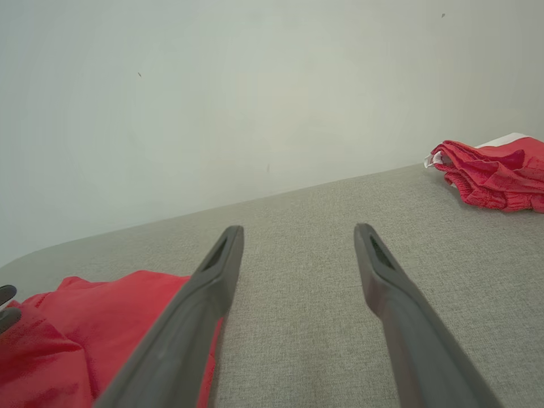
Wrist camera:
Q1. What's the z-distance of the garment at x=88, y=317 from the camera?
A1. 242 millimeters

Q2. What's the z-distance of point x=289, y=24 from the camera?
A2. 516 millimeters

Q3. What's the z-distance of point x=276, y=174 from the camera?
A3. 635 millimeters

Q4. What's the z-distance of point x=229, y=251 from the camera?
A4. 97 millimeters

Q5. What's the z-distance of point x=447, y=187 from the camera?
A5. 325 millimeters

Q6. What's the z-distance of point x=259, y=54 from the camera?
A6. 544 millimeters

